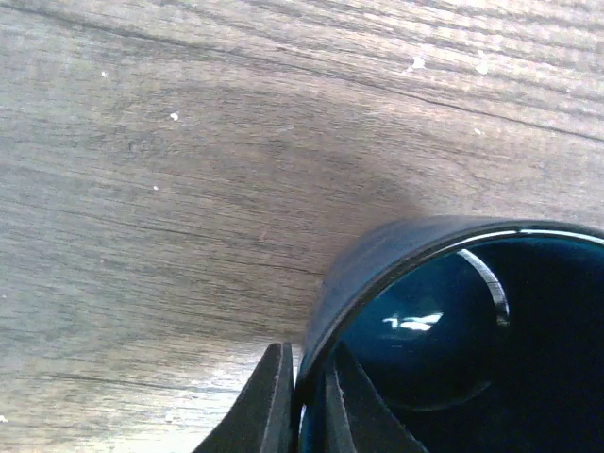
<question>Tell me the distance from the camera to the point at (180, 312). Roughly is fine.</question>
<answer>The camera sees the point at (180, 312) at a depth of 15 cm.</answer>
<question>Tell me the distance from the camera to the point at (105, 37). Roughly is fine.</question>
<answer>The camera sees the point at (105, 37) at a depth of 14 cm.</answer>
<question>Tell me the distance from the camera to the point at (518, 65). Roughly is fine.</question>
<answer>The camera sees the point at (518, 65) at a depth of 18 cm.</answer>
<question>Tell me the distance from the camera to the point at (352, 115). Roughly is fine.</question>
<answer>The camera sees the point at (352, 115) at a depth of 16 cm.</answer>
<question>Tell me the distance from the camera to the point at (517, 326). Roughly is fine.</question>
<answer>The camera sees the point at (517, 326) at a depth of 15 cm.</answer>
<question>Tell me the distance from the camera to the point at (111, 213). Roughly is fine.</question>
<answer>The camera sees the point at (111, 213) at a depth of 14 cm.</answer>
